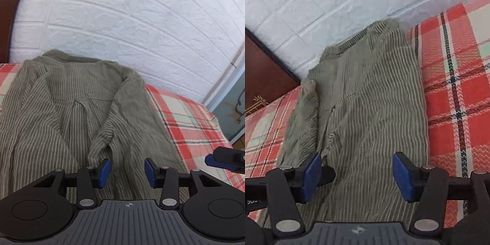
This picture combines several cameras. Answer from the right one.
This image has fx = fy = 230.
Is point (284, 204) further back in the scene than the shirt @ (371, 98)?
No
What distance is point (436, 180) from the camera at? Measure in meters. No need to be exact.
Its depth is about 0.09 m.
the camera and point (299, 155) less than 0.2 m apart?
No
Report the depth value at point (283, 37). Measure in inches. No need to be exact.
It's 20 in away.
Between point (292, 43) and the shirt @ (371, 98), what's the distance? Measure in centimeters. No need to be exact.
My estimate is 31 cm.
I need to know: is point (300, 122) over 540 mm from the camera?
No
